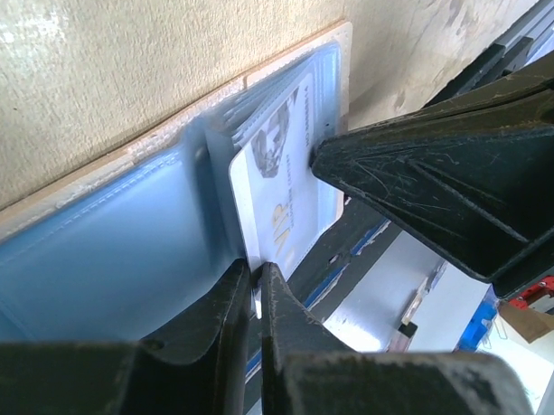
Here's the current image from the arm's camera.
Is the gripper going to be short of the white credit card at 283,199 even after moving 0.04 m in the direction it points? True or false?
False
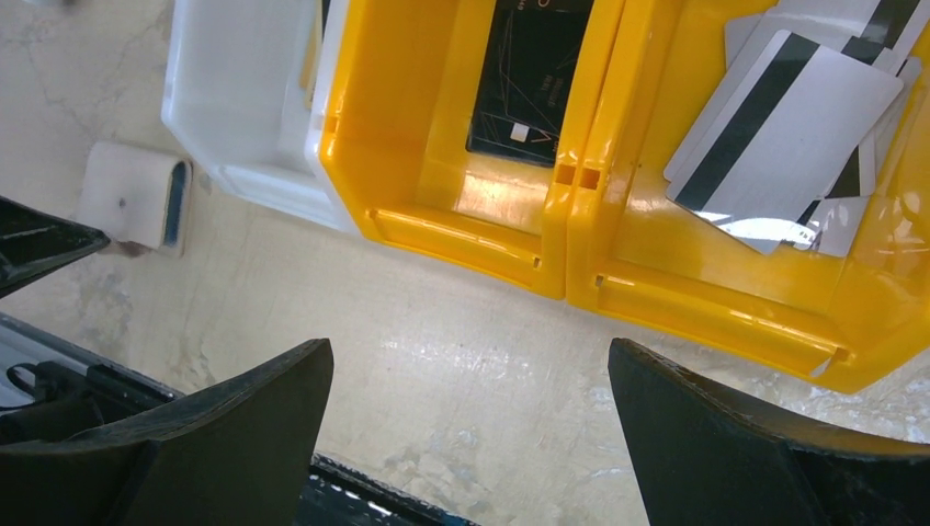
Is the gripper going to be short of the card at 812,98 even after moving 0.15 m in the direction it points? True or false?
False
